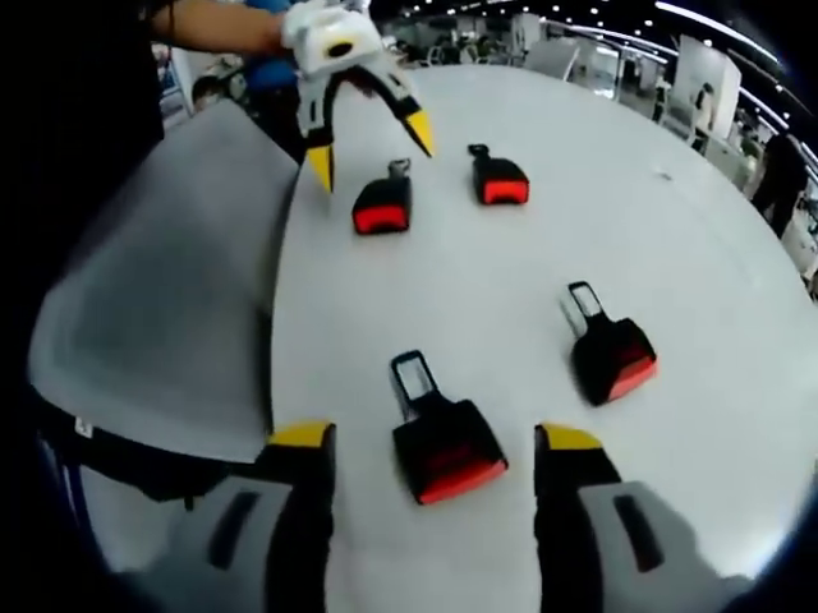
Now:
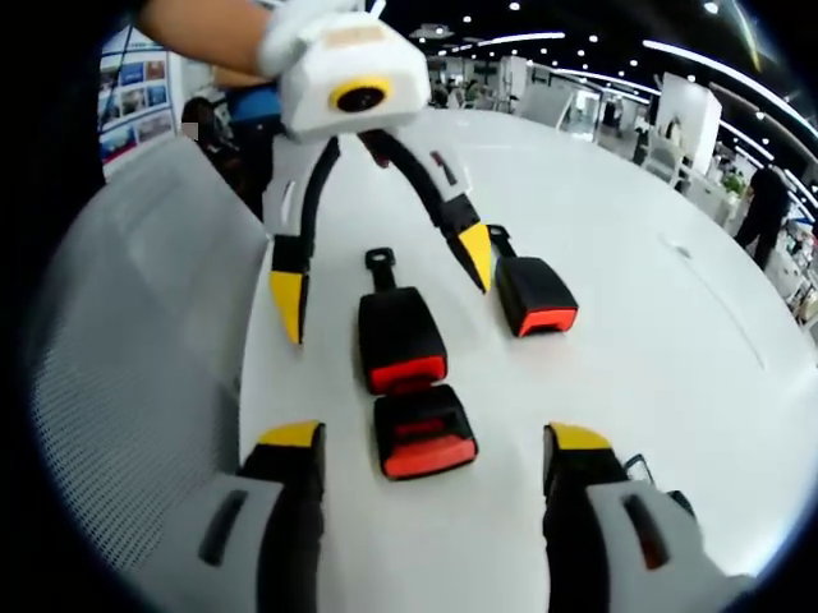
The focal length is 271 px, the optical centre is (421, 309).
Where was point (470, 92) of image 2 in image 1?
[483, 48]
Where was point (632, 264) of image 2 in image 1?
[603, 174]
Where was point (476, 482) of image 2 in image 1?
[444, 289]
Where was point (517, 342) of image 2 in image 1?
[484, 209]
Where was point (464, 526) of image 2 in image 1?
[433, 321]
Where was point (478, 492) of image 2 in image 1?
[445, 296]
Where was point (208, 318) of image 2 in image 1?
[255, 216]
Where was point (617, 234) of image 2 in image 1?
[595, 155]
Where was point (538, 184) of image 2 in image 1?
[527, 119]
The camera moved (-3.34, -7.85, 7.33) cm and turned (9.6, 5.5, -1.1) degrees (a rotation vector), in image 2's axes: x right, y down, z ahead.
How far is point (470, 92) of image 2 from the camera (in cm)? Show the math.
Same point in image 1: (483, 48)
Lens distortion: too large to triangulate
Estimated depth ≈ 399.3 cm
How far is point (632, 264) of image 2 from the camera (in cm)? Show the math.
Same point in image 1: (603, 174)
Lens distortion: too large to triangulate
Estimated depth ≈ 26.0 cm
